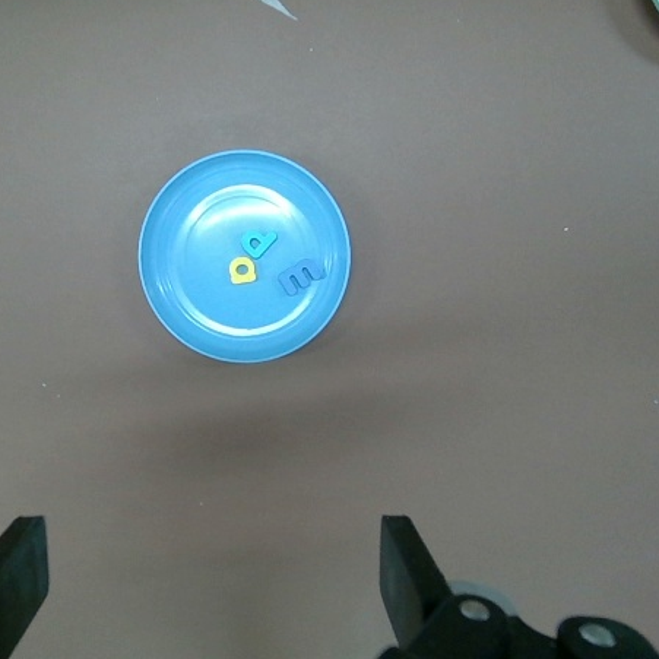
If the end effector should aim straight at the blue plate at pixel (x=244, y=243), what in-plane move is needed?
right by 0.3 cm and up by 9.7 cm
Tool tip moves 87 cm along its heading. Still short of the blue plate at pixel (x=244, y=243) afterwards?
no
